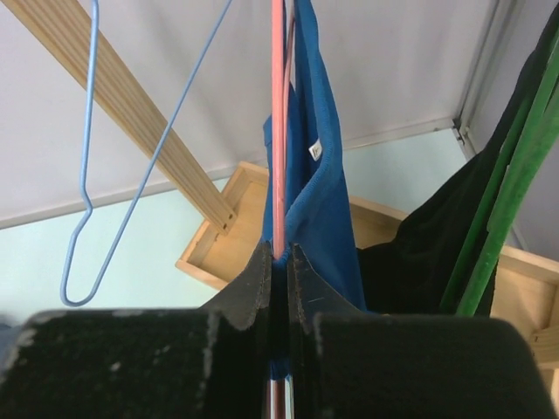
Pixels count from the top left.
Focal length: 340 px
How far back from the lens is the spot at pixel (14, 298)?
Around 70.5 cm.
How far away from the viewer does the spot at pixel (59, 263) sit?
Approximately 72.2 cm.
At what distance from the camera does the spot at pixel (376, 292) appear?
Looks like 49.2 cm.
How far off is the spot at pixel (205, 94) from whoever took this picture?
57.4 cm.
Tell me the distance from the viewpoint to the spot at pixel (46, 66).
Depth: 49.9 cm.
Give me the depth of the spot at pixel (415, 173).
63.5 cm or so.
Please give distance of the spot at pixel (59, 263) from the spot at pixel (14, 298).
approx 11.2 cm
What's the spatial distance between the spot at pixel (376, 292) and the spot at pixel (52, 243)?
Around 69.9 cm, point to point.
